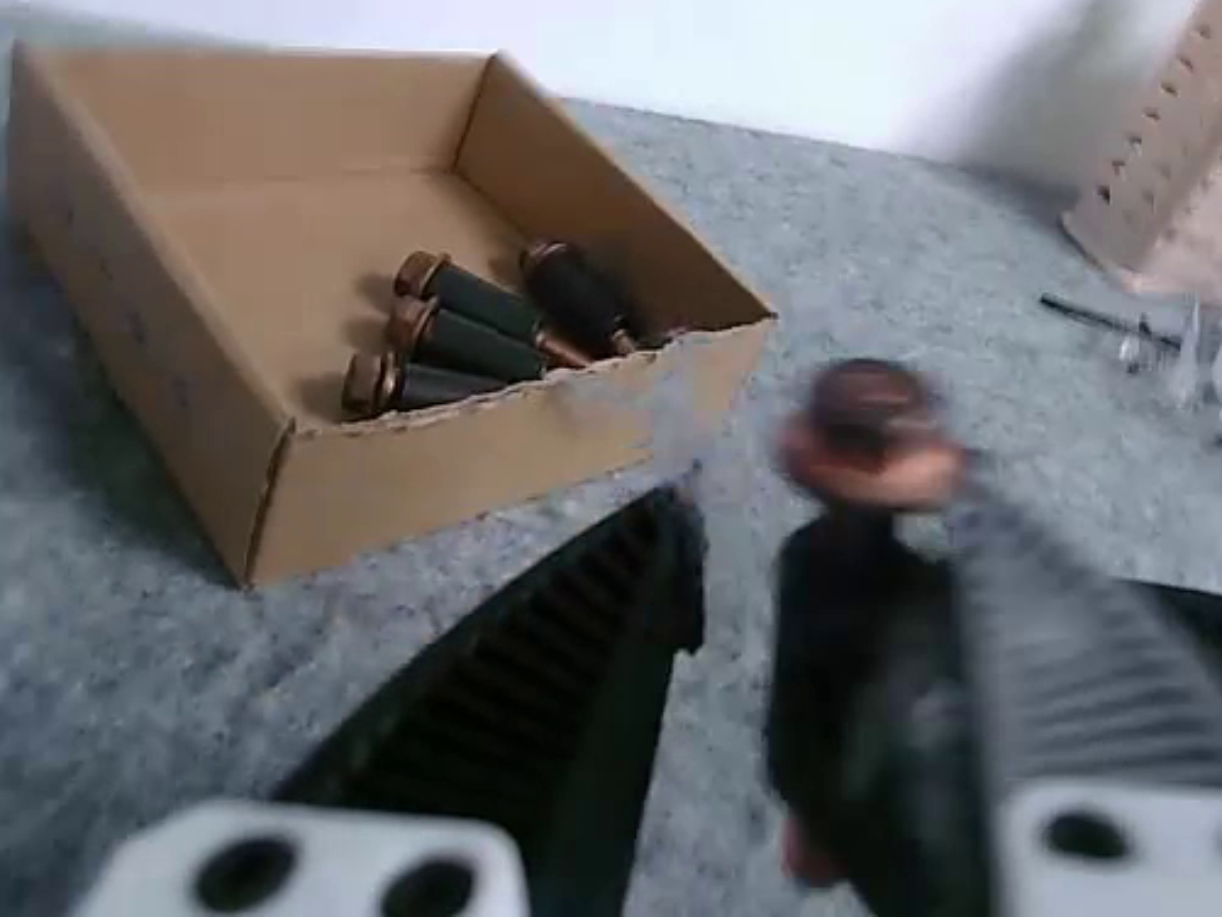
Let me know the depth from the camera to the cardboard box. 13.3 inches
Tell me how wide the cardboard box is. 6.1 inches
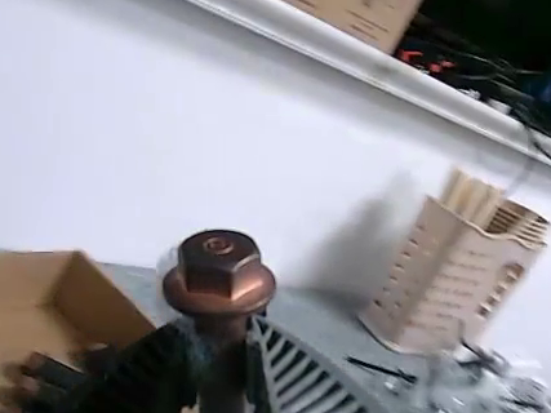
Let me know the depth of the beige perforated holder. 23.0 inches
